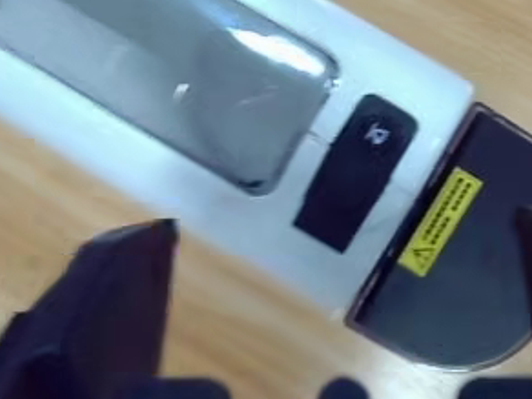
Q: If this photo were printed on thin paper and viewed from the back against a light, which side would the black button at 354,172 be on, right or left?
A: left
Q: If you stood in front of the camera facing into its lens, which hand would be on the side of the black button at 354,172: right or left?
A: left
